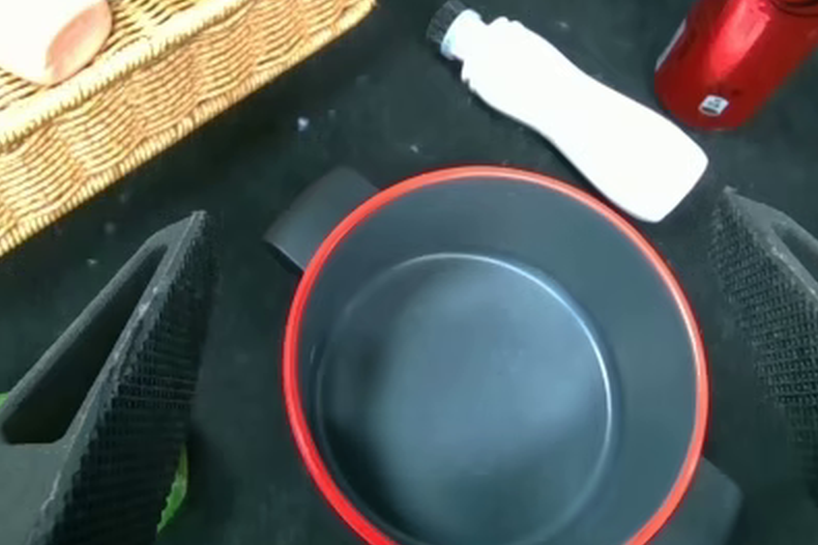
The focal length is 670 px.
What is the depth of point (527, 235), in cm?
28.9
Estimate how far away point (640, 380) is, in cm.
26.6
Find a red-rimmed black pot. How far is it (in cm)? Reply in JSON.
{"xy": [498, 371], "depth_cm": 29.4}
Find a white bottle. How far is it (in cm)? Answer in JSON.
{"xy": [626, 148], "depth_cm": 30.9}
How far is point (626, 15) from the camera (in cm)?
38.5
